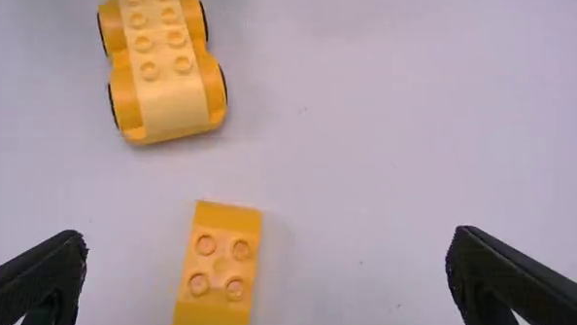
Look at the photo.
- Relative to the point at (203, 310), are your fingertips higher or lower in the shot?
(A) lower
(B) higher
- B
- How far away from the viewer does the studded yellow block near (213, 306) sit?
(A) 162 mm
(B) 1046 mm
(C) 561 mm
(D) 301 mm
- A
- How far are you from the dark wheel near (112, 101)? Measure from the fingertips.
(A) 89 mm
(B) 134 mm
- B
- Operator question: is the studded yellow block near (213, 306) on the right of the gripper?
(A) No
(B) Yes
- A
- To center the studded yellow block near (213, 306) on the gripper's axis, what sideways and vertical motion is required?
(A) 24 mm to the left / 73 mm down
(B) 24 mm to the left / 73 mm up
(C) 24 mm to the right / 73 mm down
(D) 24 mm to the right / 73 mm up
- A
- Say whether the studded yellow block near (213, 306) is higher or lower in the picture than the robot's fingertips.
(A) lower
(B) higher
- A
